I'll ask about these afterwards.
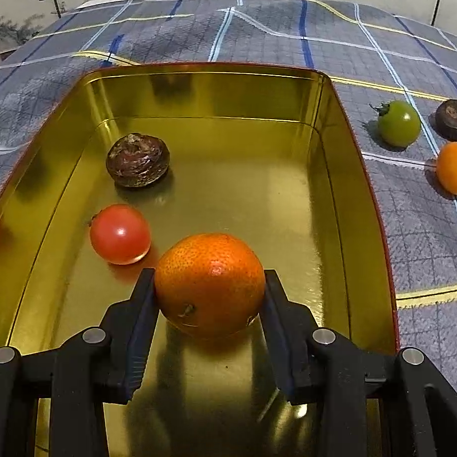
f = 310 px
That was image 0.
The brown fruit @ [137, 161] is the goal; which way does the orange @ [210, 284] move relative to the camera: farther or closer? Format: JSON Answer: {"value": "farther"}
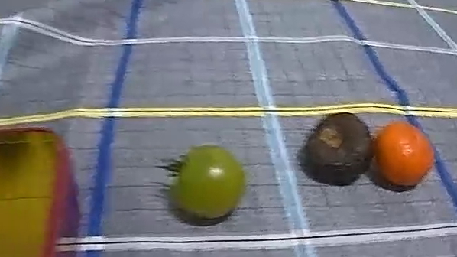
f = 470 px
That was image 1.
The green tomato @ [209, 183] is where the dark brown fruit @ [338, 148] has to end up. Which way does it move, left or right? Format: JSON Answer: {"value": "left"}
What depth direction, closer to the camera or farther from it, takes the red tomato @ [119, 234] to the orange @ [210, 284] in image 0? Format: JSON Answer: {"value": "closer"}
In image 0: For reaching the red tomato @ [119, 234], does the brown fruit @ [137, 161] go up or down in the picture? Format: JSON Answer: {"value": "down"}
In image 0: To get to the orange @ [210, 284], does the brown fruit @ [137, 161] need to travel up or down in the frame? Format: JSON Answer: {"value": "down"}
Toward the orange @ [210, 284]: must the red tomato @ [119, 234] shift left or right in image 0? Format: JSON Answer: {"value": "right"}
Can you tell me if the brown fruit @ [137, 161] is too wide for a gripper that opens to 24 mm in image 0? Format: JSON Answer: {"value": true}
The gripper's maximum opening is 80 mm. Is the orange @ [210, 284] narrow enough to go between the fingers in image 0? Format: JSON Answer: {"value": true}
